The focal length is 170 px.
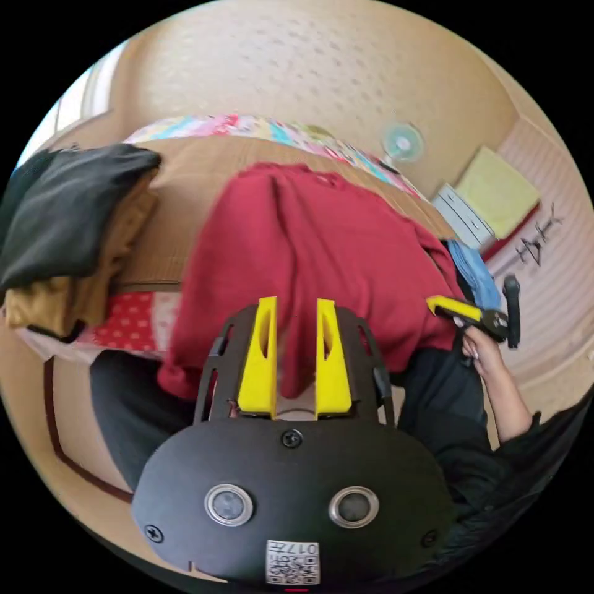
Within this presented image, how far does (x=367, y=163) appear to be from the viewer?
994mm

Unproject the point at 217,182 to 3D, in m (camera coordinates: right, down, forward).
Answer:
(-0.192, -0.283, 0.324)

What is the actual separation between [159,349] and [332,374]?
0.201m

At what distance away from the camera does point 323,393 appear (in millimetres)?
66

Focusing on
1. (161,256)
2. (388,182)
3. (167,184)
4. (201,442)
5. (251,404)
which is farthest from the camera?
(388,182)

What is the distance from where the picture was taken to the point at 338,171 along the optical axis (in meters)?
0.646

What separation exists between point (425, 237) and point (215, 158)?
69.8 cm

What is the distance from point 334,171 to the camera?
63.1 cm

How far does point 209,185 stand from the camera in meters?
0.309

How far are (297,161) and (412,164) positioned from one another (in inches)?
69.57

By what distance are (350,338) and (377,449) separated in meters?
0.057

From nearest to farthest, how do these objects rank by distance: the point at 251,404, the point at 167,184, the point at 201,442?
1. the point at 201,442
2. the point at 251,404
3. the point at 167,184

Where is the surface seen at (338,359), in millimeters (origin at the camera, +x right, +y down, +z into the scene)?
(19, 27, 79)

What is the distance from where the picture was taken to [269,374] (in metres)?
0.073

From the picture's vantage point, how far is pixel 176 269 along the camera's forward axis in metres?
0.199

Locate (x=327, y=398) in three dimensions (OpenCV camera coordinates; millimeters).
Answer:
(11, 38, 64)

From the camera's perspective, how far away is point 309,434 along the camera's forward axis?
0.152 feet

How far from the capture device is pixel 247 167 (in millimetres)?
401

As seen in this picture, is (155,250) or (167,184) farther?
(167,184)

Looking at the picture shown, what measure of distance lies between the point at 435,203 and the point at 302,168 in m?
2.327

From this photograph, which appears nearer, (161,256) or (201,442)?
(201,442)

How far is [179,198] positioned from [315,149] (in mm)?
923

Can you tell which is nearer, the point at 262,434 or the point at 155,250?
the point at 262,434
